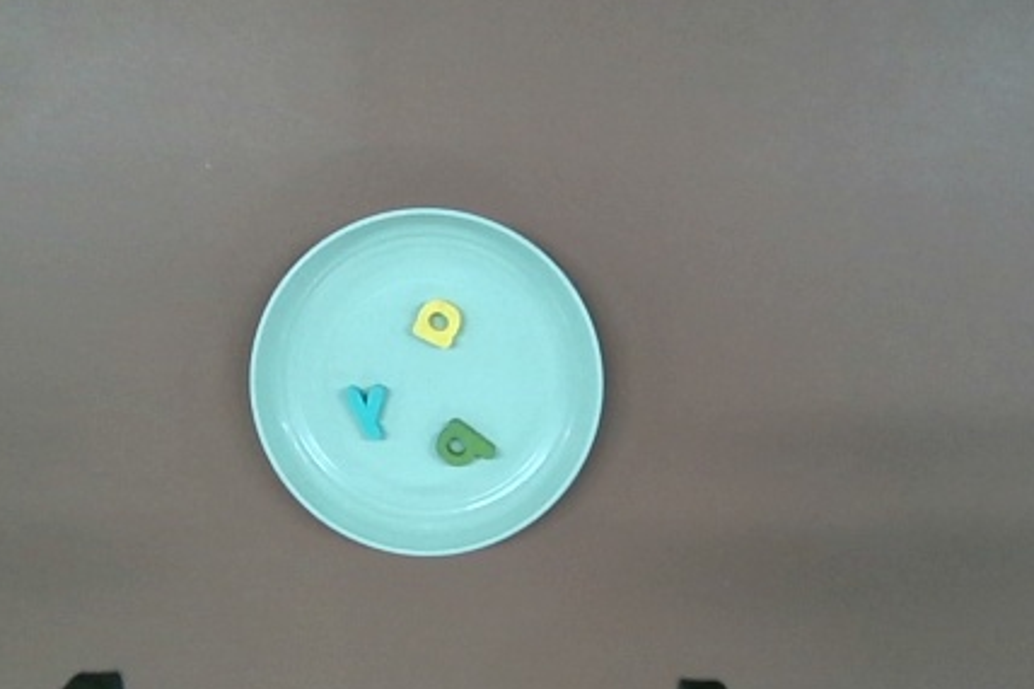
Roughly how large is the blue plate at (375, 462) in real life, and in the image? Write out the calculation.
Real size ~ 19.9 cm
Edges: (302, 258), (550, 505)
Apparent size = sqrt((550 - 302)**2 + (505 - 258)**2) = 350 px
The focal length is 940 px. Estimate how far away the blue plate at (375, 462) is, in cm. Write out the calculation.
Distance = focal length * real size / apparent size = 940 * 19.9 / 350 = 53.4 cm
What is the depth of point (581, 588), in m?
0.570
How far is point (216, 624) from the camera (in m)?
0.582
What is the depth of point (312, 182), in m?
0.536
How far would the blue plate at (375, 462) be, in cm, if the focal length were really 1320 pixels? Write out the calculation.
Distance = focal length * real size / apparent size = 1320 * 19.9 / 350 = 75.1 cm
